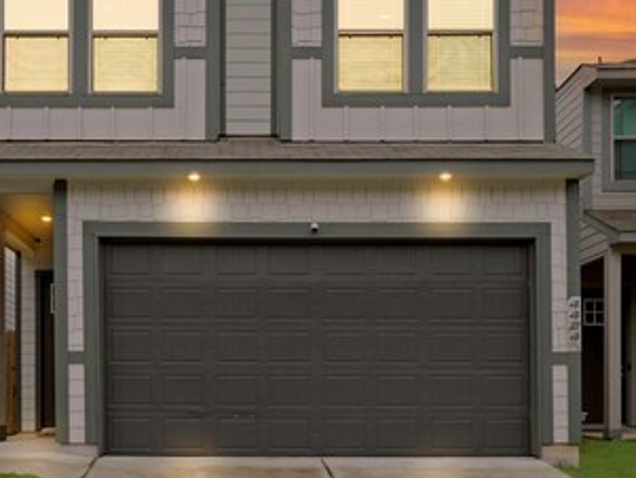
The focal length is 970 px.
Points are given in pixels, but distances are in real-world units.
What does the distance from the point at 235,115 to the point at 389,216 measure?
239cm

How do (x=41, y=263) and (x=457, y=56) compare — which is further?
(x=41, y=263)

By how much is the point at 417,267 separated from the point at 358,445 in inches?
88.1

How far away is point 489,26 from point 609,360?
6779 mm

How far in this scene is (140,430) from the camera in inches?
441

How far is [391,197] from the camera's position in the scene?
1171 cm

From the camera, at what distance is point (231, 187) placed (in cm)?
1151

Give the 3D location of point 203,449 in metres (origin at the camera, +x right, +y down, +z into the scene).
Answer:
(-1.35, 2.49, 11.27)

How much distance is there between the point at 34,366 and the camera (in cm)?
1426

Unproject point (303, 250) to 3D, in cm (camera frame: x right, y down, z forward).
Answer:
(-19, 14, 1169)

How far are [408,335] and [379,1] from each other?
13.7ft

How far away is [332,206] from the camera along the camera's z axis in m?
11.6

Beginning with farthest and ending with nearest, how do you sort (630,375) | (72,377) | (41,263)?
(630,375) → (41,263) → (72,377)

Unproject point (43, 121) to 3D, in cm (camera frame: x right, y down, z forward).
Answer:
(-337, -144, 1167)

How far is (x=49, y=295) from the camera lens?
14607 millimetres

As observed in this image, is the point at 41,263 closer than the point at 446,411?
No

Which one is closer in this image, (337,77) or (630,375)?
(337,77)

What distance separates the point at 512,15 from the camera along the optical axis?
12.4 meters

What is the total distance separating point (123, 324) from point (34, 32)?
3788 millimetres

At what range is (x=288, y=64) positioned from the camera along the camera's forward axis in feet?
39.8

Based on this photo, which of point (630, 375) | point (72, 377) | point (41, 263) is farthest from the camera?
point (630, 375)

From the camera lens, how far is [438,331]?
11.7m

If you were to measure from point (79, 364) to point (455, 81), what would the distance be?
5.76 meters
